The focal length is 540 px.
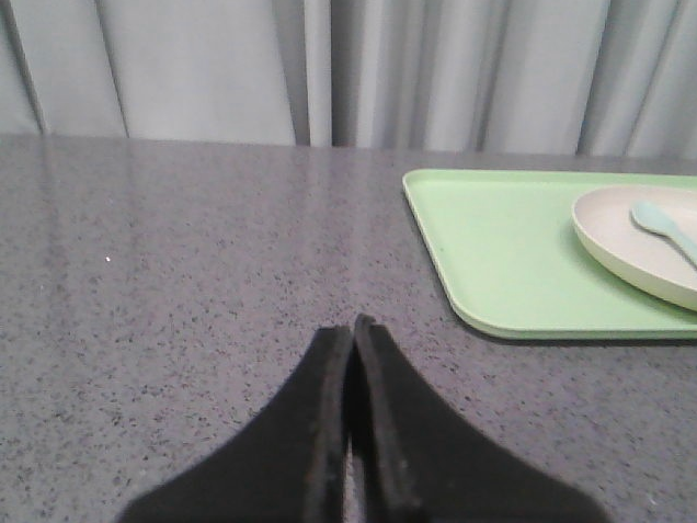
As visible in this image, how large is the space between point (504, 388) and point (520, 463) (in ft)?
0.795

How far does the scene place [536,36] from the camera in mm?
598

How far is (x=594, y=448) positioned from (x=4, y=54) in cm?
64.9

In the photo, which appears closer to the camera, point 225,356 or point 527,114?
point 225,356

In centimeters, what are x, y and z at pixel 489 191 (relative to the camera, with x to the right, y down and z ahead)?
(14.3, -7.1, 54.4)

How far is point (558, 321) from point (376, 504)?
307 millimetres

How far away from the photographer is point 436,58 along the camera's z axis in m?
0.606

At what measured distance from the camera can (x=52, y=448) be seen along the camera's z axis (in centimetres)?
25.1

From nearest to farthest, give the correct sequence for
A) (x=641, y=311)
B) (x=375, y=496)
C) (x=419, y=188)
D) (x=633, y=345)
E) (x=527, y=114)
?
1. (x=375, y=496)
2. (x=633, y=345)
3. (x=641, y=311)
4. (x=419, y=188)
5. (x=527, y=114)

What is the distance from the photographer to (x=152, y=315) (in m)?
0.341

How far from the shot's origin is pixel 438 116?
0.634m

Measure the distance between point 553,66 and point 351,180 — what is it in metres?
0.277

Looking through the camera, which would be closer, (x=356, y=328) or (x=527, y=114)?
(x=356, y=328)

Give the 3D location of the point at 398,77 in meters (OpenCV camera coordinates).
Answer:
(0.059, -0.217, 0.625)

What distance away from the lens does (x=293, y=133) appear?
0.637m

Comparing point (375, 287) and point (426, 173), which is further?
point (426, 173)

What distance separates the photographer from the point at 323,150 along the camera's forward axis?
2.075 feet

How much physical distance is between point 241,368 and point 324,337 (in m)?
0.200

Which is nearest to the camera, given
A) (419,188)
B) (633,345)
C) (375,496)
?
(375,496)

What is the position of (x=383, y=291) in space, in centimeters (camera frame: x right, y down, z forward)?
(2.4, 2.1, 37.8)

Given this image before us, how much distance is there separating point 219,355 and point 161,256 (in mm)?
128

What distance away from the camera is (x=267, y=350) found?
31.6 cm

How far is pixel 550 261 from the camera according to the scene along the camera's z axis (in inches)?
16.69
